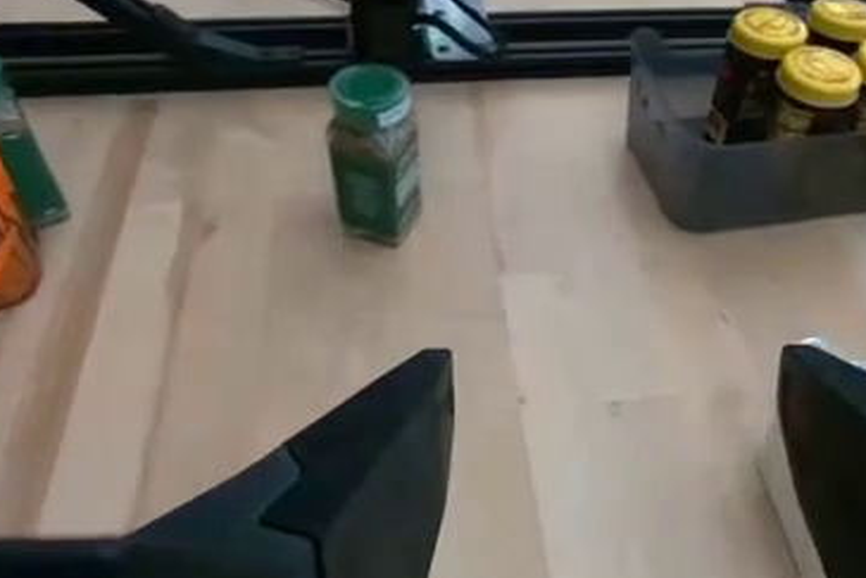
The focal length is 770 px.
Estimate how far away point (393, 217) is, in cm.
47.8
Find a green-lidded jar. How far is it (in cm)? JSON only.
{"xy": [374, 132], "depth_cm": 43.2}
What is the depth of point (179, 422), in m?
0.399
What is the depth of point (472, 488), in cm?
38.6
